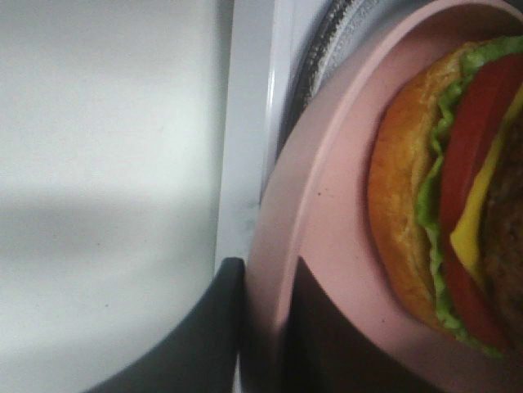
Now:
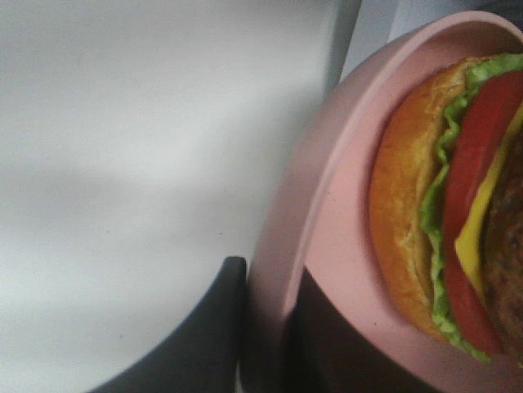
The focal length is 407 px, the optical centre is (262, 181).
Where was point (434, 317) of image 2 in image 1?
moved
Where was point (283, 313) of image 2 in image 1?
moved
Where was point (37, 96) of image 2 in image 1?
out of view
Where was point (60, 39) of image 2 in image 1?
out of view
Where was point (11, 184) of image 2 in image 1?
out of view
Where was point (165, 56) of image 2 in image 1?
out of view
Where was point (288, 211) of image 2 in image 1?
moved
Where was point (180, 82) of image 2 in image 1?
out of view
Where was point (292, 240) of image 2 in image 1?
moved
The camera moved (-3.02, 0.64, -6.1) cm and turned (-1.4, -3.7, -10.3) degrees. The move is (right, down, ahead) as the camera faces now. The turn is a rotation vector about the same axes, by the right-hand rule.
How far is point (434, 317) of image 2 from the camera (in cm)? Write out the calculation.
In image 1: it moved, so can't triangulate
Depth ≈ 12.9 cm
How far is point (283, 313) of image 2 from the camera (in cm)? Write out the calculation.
In image 1: it moved, so can't triangulate
Depth ≈ 8.9 cm
